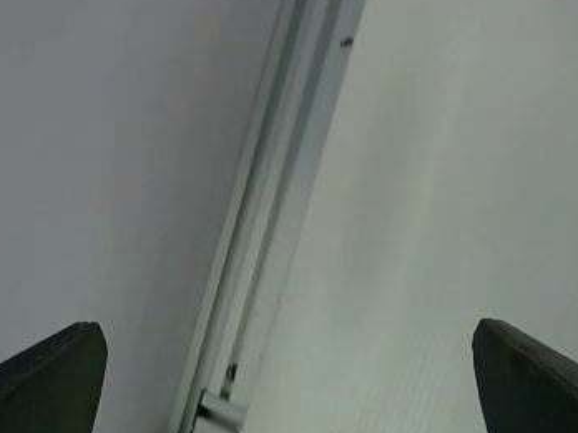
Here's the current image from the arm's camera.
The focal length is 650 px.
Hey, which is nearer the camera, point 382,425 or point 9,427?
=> point 9,427
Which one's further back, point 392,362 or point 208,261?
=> point 208,261
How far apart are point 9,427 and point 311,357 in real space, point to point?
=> 29.4 cm
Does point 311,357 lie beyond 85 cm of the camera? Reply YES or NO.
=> NO
